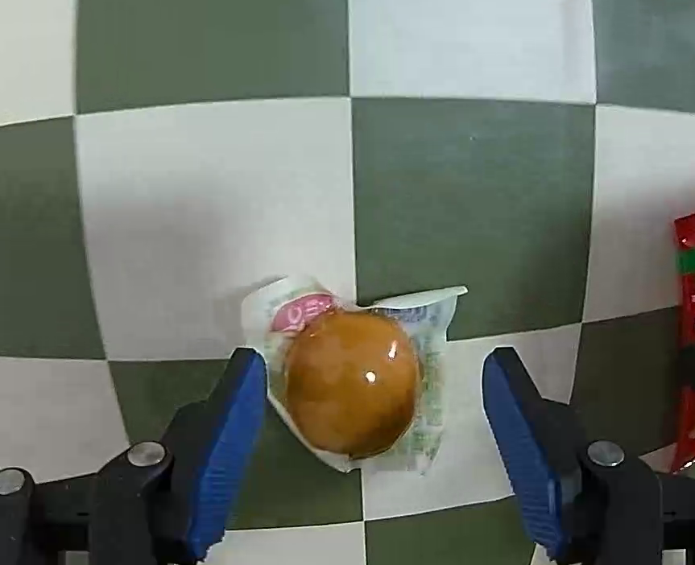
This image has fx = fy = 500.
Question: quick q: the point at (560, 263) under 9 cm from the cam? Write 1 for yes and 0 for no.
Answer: 0

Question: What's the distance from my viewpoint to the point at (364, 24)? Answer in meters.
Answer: about 0.172 m

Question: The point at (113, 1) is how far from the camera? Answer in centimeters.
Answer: about 15.4 cm

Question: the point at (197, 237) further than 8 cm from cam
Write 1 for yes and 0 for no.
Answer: 1

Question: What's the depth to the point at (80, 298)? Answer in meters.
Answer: about 0.187 m

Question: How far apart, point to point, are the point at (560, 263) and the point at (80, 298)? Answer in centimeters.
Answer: about 21.2 cm

